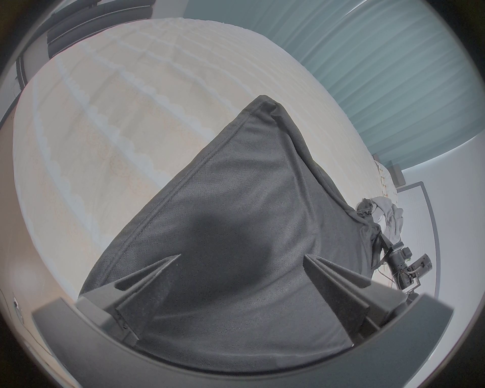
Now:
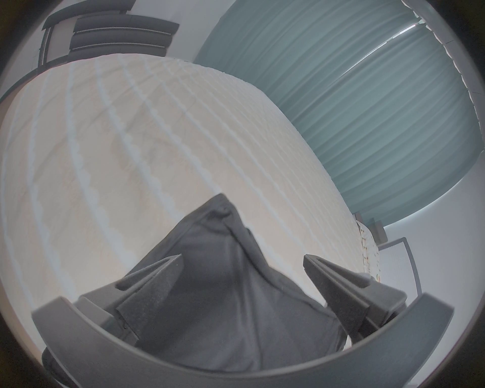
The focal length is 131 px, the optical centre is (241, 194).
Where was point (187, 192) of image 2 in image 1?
[238, 97]
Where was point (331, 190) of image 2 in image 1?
[348, 125]
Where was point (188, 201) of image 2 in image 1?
[241, 102]
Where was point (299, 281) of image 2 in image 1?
[334, 180]
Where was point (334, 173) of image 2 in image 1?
[350, 113]
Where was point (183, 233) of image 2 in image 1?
[245, 119]
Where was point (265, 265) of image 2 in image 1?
[309, 156]
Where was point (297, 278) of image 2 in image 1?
[333, 177]
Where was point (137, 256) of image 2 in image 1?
[213, 133]
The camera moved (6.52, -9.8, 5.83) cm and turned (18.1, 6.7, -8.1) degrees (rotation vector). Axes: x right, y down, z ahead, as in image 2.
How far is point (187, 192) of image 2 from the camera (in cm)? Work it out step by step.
Match in image 1: (238, 97)
Lens distortion: too large to triangulate
Depth ≈ 17.9 cm
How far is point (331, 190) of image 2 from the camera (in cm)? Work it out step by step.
Match in image 1: (348, 125)
Lens distortion: too large to triangulate
Depth ≈ 78.2 cm
